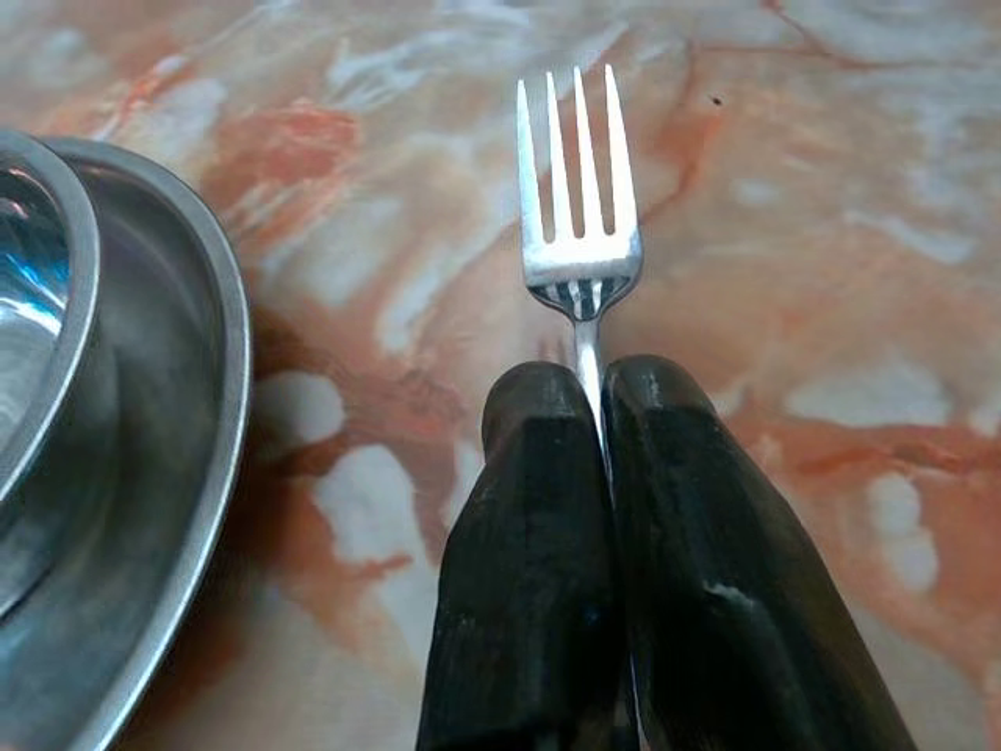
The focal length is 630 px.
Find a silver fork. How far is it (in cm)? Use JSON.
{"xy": [574, 274], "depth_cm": 12.6}
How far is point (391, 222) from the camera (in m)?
0.187
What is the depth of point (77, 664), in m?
0.124
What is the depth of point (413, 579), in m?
0.131
